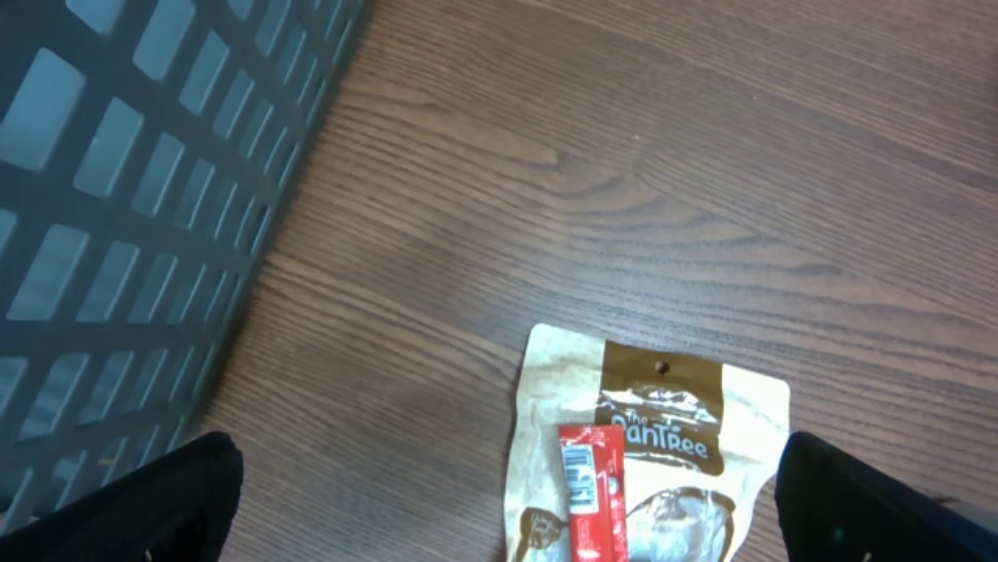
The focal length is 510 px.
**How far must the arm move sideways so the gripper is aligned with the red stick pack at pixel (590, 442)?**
right by 46 millimetres

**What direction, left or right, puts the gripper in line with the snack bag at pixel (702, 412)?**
right

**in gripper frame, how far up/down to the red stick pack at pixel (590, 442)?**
down by 116 millimetres

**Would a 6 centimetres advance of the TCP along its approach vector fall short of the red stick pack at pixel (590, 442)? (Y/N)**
Y

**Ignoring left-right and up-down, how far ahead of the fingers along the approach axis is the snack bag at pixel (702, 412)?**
approx. 147 millimetres

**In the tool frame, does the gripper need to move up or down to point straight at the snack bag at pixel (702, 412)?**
down

